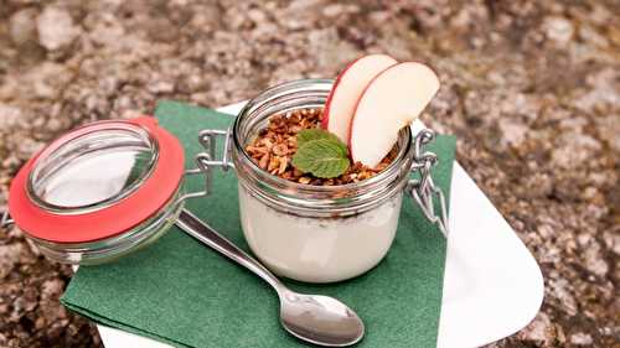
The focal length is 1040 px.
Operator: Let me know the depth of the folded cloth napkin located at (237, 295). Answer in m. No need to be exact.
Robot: 0.50 metres
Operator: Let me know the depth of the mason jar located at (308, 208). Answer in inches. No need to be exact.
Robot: 18 inches
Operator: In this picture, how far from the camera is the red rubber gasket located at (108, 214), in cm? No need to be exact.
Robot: 47 centimetres
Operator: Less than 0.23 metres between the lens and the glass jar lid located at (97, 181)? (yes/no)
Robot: no
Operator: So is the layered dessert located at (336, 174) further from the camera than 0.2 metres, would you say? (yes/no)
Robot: yes
